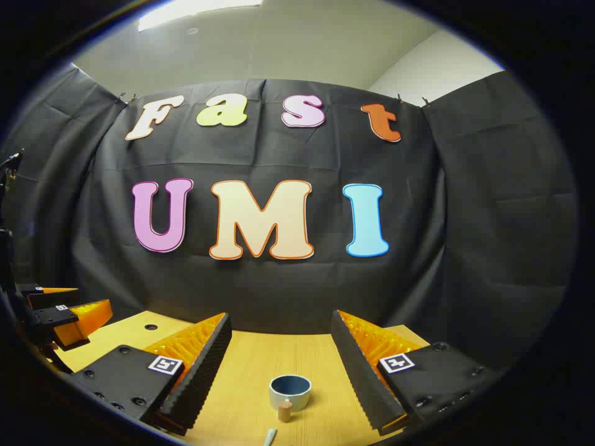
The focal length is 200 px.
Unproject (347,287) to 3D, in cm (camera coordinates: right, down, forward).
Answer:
(19.6, 28.1, 71.2)

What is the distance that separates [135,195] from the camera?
0.572m

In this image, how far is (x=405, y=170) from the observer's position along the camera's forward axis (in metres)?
0.812

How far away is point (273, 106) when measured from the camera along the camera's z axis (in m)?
0.778

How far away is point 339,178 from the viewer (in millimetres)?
760

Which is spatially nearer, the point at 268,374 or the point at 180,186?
the point at 268,374

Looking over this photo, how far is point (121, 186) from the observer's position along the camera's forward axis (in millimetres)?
541

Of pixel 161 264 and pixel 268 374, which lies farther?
pixel 161 264

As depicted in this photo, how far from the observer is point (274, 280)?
686mm

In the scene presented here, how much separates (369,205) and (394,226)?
0.507 ft

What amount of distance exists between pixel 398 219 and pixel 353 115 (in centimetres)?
60.0

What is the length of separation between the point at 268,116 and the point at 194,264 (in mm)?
779

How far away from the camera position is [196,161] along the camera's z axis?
26.98 inches

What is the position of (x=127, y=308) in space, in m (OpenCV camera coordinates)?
(-0.705, 0.407, 0.522)

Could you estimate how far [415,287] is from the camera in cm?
76.9

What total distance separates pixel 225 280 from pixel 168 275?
9.67 inches
